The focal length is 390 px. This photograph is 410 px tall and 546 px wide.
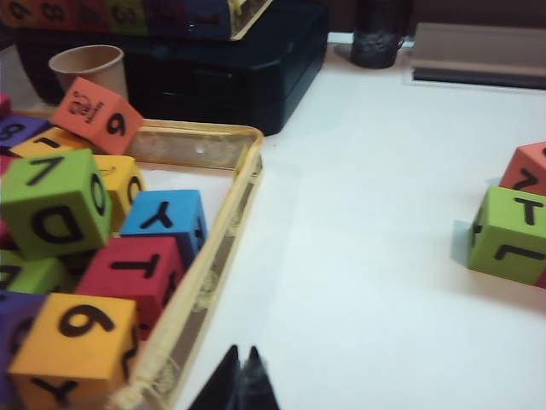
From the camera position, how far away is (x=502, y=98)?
0.541 m

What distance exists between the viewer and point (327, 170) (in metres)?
0.420

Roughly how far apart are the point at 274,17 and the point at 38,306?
0.456 m

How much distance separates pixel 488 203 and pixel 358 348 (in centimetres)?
15.1

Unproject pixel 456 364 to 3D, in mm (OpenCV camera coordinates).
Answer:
(116, 104, 257)

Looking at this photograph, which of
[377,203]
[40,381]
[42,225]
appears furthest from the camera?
[377,203]

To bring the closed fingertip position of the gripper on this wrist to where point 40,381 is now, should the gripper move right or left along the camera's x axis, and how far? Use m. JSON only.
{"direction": "left", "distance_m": 0.115}

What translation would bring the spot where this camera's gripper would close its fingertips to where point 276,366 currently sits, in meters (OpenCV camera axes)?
(0.007, 0.068, 0.161)

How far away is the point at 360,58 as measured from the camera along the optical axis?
624 millimetres

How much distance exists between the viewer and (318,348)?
0.265 m

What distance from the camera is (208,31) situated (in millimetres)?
453

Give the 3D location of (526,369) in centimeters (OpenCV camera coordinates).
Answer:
(16.1, 10.7, 25.3)

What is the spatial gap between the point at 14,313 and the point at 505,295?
328 mm

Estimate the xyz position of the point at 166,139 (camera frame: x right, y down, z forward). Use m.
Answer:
(-0.120, -0.070, 0.412)

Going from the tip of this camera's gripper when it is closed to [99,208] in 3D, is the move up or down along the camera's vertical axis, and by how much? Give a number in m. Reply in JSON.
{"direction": "up", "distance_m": 0.036}

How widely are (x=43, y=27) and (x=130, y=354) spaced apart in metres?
0.467

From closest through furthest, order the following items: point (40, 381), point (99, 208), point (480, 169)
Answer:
1. point (40, 381)
2. point (99, 208)
3. point (480, 169)

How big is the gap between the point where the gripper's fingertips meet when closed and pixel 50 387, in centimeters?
16.5

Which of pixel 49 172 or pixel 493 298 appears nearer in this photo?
pixel 49 172

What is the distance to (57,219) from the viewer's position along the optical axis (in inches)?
9.74

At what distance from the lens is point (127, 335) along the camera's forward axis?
226 mm

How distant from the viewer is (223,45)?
0.453 meters

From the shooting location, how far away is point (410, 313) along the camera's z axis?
0.286m

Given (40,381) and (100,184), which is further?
(100,184)

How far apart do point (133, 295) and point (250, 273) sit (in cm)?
10.1

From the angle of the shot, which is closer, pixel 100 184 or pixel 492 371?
pixel 492 371

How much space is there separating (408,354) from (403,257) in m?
0.087
